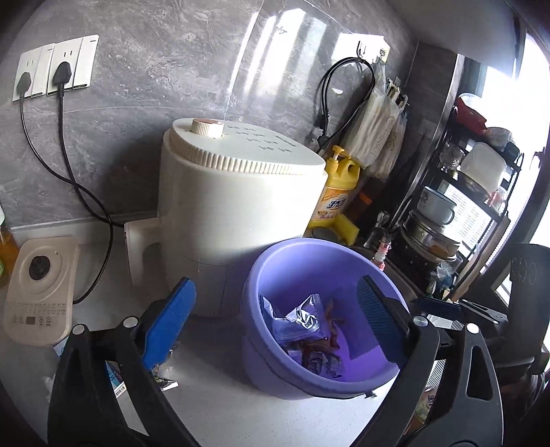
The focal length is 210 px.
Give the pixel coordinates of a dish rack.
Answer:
(463, 192)

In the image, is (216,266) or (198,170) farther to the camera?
(216,266)

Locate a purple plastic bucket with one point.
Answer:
(268, 281)

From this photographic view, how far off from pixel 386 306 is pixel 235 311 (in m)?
0.267

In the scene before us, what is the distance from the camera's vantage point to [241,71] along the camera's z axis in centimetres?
31.0

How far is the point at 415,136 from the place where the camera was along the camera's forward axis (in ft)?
1.822

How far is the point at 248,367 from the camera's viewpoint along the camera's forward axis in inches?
8.87

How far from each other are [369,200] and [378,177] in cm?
8.6

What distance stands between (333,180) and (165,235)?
0.418 metres

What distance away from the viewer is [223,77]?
0.995 feet

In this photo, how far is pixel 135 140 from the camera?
28.7cm

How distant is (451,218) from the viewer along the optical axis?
18.99 inches

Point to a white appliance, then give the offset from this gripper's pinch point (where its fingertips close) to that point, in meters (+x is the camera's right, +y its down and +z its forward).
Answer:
(240,192), offset (-0.030, -0.060, 0.055)

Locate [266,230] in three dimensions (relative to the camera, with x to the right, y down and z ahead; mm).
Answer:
(-9, 10, 227)

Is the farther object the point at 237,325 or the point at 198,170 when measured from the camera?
the point at 237,325

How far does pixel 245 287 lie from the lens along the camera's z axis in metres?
0.184

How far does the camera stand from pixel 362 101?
1.569ft

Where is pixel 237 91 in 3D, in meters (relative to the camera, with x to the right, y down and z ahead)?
(-0.068, -0.237, 0.335)

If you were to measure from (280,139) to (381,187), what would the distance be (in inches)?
19.51

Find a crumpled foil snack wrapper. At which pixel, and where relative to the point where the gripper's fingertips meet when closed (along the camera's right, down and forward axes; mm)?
(303, 319), offset (33, 80, 94)

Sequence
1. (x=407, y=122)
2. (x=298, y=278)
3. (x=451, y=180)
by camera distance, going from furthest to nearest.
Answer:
(x=407, y=122), (x=451, y=180), (x=298, y=278)
